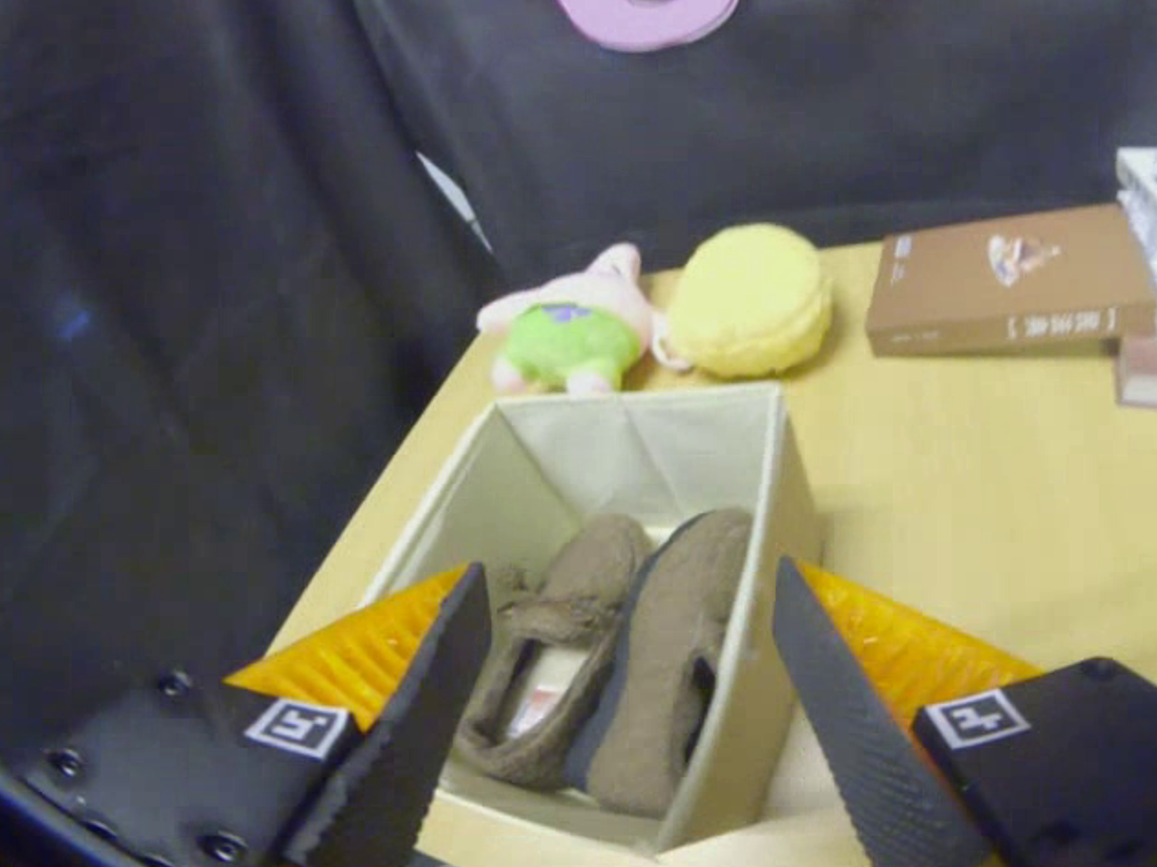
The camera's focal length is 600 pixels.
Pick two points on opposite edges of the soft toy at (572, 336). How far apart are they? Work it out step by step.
Actual span ≈ 19.2 cm
Edges: (492, 374), (647, 303)
Span in pixels = √((647 − 492)² + (374 − 303)²) = 170 px
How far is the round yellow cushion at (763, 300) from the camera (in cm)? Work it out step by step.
Actual span ≈ 14.9 cm
Edges: (673, 300), (831, 300)
Span in pixels = 831 − 673 = 158 px
Depth = focal length × actual span ÷ span in pixels = 600 × 14.9 ÷ 158 = 56.6 cm
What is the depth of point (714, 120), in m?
0.840
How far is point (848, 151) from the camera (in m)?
0.802
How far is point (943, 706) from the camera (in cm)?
6.9
